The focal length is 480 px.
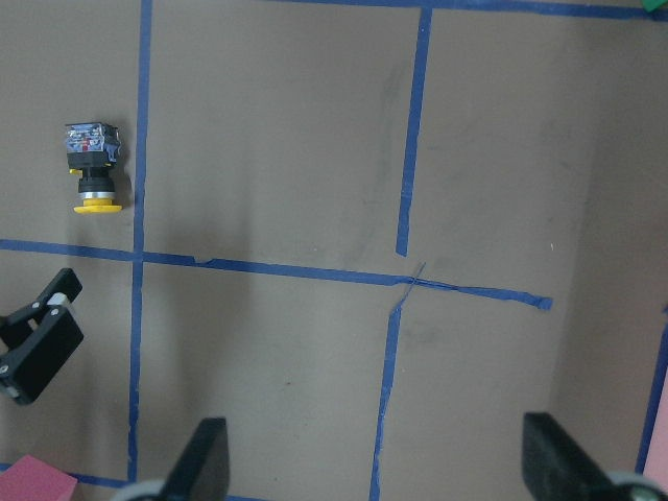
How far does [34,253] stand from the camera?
46.0 cm

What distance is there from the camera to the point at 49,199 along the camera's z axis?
45.1 centimetres

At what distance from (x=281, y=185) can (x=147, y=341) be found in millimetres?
199

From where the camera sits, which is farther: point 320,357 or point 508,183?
point 320,357

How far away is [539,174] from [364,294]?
0.180 meters

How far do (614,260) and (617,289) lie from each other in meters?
0.026

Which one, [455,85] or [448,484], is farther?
[448,484]

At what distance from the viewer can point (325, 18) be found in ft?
1.321

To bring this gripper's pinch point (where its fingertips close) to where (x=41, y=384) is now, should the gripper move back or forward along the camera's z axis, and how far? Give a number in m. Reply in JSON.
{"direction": "forward", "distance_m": 0.129}

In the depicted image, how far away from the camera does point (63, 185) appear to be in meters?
0.447

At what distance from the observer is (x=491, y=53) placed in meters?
0.395

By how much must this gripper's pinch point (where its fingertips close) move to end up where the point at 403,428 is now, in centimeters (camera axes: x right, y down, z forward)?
(5.1, 10.7, 29.2)

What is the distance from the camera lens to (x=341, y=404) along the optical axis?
454mm

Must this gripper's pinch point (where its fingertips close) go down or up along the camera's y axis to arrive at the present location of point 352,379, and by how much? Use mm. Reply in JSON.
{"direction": "down", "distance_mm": 60}

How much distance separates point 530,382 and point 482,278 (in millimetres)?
106

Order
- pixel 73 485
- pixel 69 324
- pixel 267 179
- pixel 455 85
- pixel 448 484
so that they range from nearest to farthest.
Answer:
pixel 69 324
pixel 455 85
pixel 267 179
pixel 448 484
pixel 73 485

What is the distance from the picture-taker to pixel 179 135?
42.9 centimetres

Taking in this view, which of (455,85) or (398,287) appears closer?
(455,85)

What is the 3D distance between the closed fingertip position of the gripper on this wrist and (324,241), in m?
0.280

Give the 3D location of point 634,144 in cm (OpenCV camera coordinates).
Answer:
(24.5, -8.8, 39.6)

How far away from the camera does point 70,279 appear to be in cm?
34.7

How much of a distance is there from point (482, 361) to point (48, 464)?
446 millimetres

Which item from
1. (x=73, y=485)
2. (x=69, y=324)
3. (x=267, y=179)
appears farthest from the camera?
(x=73, y=485)

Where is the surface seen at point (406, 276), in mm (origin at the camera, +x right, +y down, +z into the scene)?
(63, 21, 430)

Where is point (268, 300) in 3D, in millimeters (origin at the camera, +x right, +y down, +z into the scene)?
(-61, 44, 445)

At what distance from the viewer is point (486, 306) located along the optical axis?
1.402 ft

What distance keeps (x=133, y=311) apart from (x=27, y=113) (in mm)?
204
